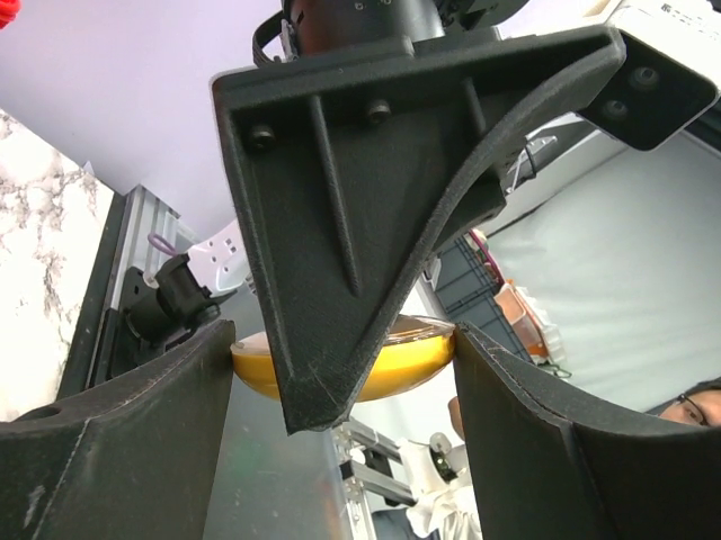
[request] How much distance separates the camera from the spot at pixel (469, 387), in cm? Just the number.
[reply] 12.4
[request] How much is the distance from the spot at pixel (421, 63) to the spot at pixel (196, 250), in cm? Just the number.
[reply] 46.1
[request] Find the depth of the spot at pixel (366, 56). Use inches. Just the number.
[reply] 4.0
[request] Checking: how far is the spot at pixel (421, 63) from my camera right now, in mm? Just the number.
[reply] 100
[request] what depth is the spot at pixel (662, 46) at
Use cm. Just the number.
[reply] 14.2
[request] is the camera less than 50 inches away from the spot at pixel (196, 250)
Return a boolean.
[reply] True
